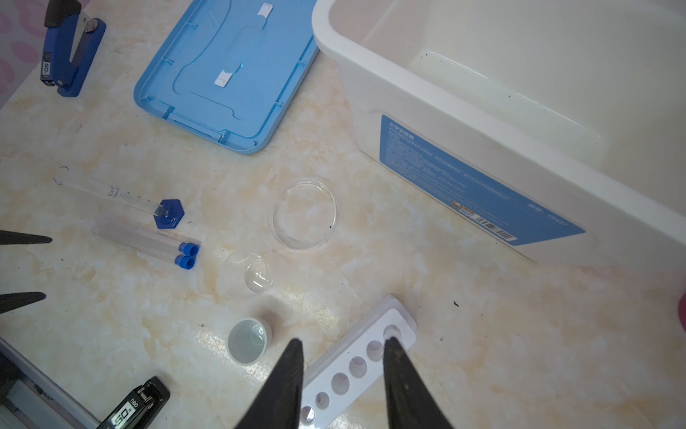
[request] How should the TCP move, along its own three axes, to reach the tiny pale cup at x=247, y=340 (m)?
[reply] left 0.105 m, then down 0.157 m, then forward 0.126 m
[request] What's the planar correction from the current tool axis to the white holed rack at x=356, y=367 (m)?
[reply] right 0.017 m, then down 0.140 m
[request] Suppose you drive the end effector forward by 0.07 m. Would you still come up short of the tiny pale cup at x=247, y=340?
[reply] yes
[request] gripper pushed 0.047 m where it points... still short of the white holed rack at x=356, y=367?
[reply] yes
